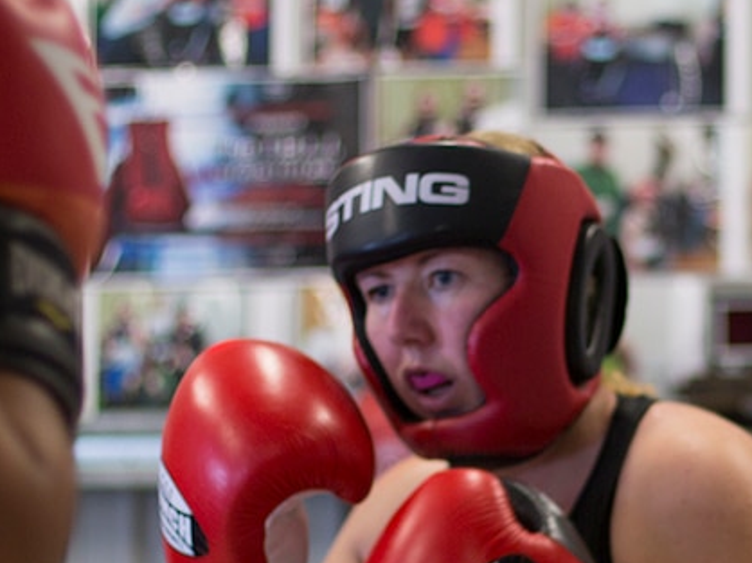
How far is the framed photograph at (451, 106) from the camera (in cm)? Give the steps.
Edge pixels: (369, 112), (515, 97)
True size ≈ 35.0 cm
Size in pixels = √((515 − 369)² + (112 − 97)²) = 147 px
Focal length ≈ 1700 px
Distance = focal length × true size / size in pixels = 1700 × 35.0 / 147 = 404.8 cm
